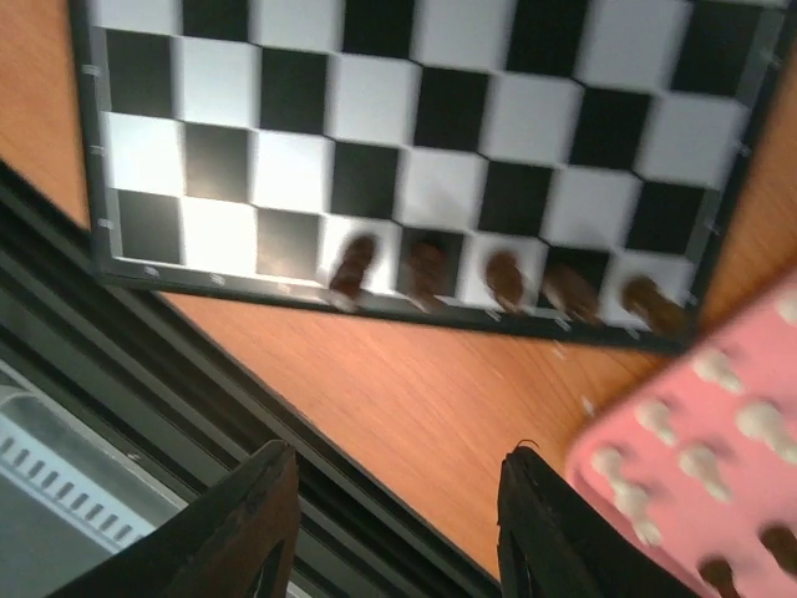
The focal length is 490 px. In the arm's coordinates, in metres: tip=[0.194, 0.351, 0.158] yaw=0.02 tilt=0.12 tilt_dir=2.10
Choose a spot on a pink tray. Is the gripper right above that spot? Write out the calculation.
Pink tray: pixel (699, 526)
Going straight down, the gripper lands at: (424, 277)
Offset right in the picture ≈ 0.158 m
Offset up in the picture ≈ -0.149 m
Picture right, in the arm's axes = (cos(yaw), sin(yaw)) = (cos(0.02), sin(0.02)) = (1.000, 0.020)
Picture up, in the arm's axes = (-sin(yaw), cos(yaw)) = (-0.020, 1.000)
Move = offset right × picture right + offset up × picture up = 0.158 × (1.000, 0.020) + (-0.149) × (-0.020, 1.000) = (0.161, -0.146) m
Target = tip + move = (0.194, 0.351) + (0.161, -0.146) = (0.355, 0.205) m
Length of the move = √(0.161² + (-0.146)²) = 0.217 m
Lined up (within 0.02 m)? 0.217 ≥ 0.02, so no
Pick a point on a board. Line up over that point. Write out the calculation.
Board: pixel (577, 133)
Going straight down, the gripper lands at: (424, 277)
Offset right in the picture ≈ 0.059 m
Offset up in the picture ≈ 0.061 m
Picture right, in the arm's axes = (cos(yaw), sin(yaw)) = (cos(0.02), sin(0.02)) = (1.000, 0.020)
Picture up, in the arm's axes = (-sin(yaw), cos(yaw)) = (-0.020, 1.000)
Move = offset right × picture right + offset up × picture up = 0.059 × (1.000, 0.020) + 0.061 × (-0.020, 1.000) = (0.058, 0.062) m
Target = tip + move = (0.194, 0.351) + (0.058, 0.062) = (0.252, 0.413) m
Length of the move = √(0.058² + 0.062²) = 0.085 m
Lined up before moving (within 0.02 m)? 0.085 ≥ 0.02, so no
